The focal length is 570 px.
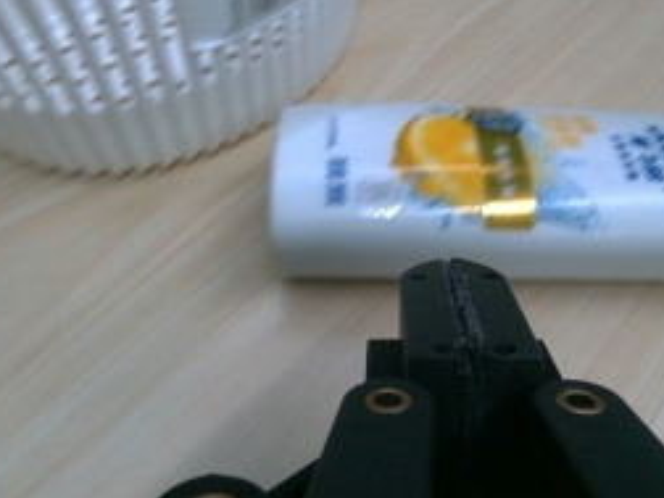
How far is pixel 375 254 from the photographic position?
153mm

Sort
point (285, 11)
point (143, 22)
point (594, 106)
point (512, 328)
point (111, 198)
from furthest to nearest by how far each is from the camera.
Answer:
point (594, 106)
point (111, 198)
point (285, 11)
point (143, 22)
point (512, 328)

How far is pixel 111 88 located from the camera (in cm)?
15.9

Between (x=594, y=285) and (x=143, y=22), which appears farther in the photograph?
(x=594, y=285)

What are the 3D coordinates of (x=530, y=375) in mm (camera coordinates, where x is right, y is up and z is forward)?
(27, -17, 75)

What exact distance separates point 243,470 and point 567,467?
10.3 centimetres

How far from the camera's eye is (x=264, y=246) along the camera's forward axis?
18.0 centimetres

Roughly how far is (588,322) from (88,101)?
15.5cm

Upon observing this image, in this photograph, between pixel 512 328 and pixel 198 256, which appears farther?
pixel 198 256

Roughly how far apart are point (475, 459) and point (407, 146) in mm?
97

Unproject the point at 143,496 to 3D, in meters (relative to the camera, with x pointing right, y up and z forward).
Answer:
(-0.045, -0.060, 0.141)

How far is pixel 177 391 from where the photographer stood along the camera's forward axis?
15.5cm

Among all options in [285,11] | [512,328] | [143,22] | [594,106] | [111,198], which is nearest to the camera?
[512,328]

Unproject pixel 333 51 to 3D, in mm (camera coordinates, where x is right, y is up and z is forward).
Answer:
(1, 70, 207)

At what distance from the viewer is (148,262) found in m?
0.177

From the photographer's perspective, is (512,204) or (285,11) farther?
(285,11)

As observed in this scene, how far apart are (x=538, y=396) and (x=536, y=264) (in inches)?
3.62

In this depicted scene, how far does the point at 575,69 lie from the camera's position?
227 millimetres

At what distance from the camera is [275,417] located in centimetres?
15.1

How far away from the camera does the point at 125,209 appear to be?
0.188 meters

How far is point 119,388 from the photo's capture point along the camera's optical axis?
156 mm

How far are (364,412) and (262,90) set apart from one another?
13.9 centimetres

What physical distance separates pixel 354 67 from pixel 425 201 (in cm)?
9.8
